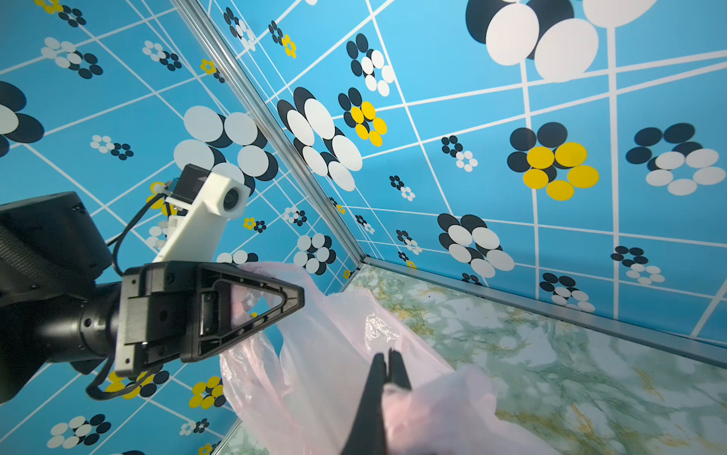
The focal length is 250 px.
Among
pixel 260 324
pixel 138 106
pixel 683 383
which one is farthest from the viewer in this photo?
pixel 138 106

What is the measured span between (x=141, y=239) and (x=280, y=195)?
31.5 cm

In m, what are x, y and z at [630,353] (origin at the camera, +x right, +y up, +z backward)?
(0.363, -0.184, -0.373)

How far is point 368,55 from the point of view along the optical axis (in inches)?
15.96

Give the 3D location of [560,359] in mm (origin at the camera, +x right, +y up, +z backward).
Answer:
(284, -209, -409)

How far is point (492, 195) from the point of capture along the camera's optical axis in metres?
0.435

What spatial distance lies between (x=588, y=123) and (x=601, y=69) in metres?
0.055

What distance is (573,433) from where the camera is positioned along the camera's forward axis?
342 mm

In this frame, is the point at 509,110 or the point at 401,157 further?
the point at 401,157

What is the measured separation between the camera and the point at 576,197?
13.85 inches

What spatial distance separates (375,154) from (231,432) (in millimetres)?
748

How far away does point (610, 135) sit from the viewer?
0.286 m

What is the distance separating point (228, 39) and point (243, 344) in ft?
2.192

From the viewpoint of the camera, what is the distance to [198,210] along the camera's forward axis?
207 mm

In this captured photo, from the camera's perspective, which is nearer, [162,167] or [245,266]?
[245,266]

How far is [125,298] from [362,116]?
0.430 m

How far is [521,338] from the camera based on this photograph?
0.460m

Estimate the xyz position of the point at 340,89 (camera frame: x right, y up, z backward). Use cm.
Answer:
(-8.2, 23.7, -48.6)

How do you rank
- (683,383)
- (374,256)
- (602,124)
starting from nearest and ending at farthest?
(602,124) < (683,383) < (374,256)

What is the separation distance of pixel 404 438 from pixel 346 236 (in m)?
0.831

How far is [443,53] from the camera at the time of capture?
339 millimetres

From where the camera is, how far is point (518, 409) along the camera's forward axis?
389 millimetres

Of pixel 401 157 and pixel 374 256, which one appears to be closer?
pixel 401 157
